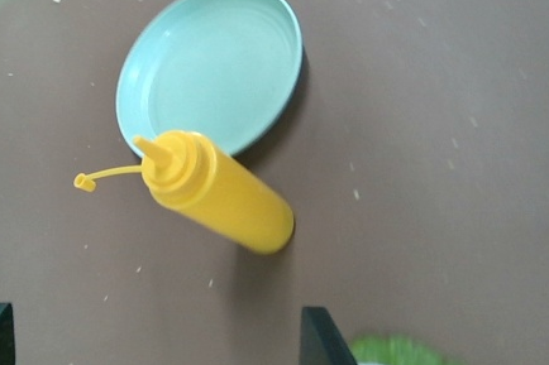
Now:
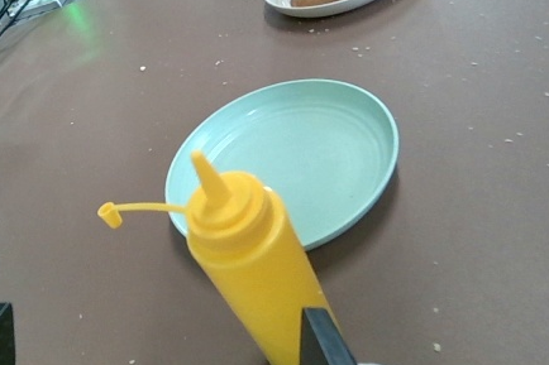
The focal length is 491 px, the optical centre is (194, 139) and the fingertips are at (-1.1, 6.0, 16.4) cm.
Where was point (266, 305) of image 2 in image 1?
[224, 215]
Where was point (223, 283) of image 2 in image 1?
[187, 214]
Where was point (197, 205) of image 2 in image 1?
[149, 169]
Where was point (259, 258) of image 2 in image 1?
[208, 191]
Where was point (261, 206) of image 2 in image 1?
[197, 156]
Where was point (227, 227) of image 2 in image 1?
[177, 180]
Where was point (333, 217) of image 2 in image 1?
[261, 112]
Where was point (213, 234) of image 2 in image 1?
[168, 188]
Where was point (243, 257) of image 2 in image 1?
[196, 194]
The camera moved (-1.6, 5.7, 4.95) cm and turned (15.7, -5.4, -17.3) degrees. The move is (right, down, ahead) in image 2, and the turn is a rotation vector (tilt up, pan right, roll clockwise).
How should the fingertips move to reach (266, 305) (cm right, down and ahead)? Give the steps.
In image 1: (224, 215)
Lens distortion: small
Without the rotation = (224, 215) rotated by (-15.7, 5.4, 17.3) degrees = (227, 376)
Shift in y = 376 - 305 = 71 px
Pixels from centre = 376 - 139 = 237 px
Depth = (focal length * move down - pixels from centre * move ahead) / shift = (491 * 5.7 - 237 * 4.95) / 71 = (2798.7 - 1173.15) / 71 = 1625.55 / 71 = 22.9 cm
Right of the camera = (x - centre x) * depth / focal length = (266 - 194) * 22.9 / 491 = 3.4 cm
Down from the camera = (y - centre y) * depth / focal length = (305 - 139) * 22.9 / 491 = 7.7 cm
From the fingertips = (right, down, depth) - fingertips = (3.4, 7.7, 22.9) - (-1.1, 6.0, 16.4) = (4.5, 1.7, 6.5) cm
Between the fingers? no
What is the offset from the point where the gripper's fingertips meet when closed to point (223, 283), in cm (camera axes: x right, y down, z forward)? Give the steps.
In image 1: (187, 214)
Lens distortion: small
Without the rotation = (187, 214) rotated by (-15.7, 5.4, 17.3) degrees = (189, 361)
Shift in y = 361 - 283 = 78 px
Pixels from centre = 361 - 139 = 222 px
Depth = (focal length * move down - pixels from centre * move ahead) / shift = (491 * 5.7 - 222 * 4.95) / 78 = (2798.7 - 1098.9) / 78 = 1699.8 / 78 = 21.8 cm
Right of the camera = (x - centre x) * depth / focal length = (223 - 194) * 21.8 / 491 = 1.3 cm
Down from the camera = (y - centre y) * depth / focal length = (283 - 139) * 21.8 / 491 = 6.4 cm
From the fingertips = (right, down, depth) - fingertips = (1.3, 6.4, 21.8) - (-1.1, 6.0, 16.4) = (2.4, 0.4, 5.4) cm
Between the fingers? no
